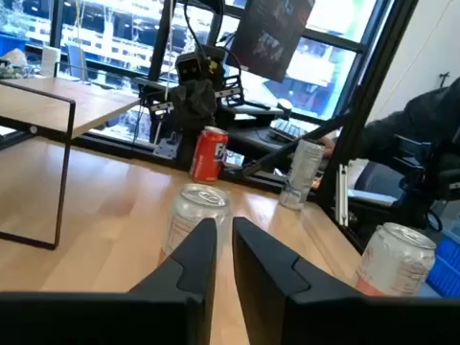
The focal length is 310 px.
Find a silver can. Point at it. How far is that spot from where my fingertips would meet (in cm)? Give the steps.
Where the fingertips would meet: at (222, 230), depth ≈ 11.0 cm
Silver can: at (310, 149), depth ≈ 65.4 cm
Ahead = object depth - fingertip depth = 65.4 - 11.0 = 54.4 cm
Right of the fingertips ≈ 23.8 cm
Down from the fingertips ≈ -7.4 cm
Straight-line distance = sqrt(ahead^2 + right^2 + down^2) = sqrt(54.4^2 + 23.8^2 + (-7.4)^2) = 59.8 cm
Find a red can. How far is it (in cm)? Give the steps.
Pixel: (211, 152)
Opposite edges: (195, 151), (223, 159)
Size in pixels = sqrt((223 - 195)^2 + (159 - 151)^2) = 29 px
Real size ≈ 6.6 cm
Distance from the camera = focal length * real size / size in pixels = 310 * 6.6 / 29 = 70.6 cm
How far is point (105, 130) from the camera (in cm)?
84.3
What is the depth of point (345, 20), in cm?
317.9
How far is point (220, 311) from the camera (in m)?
0.341
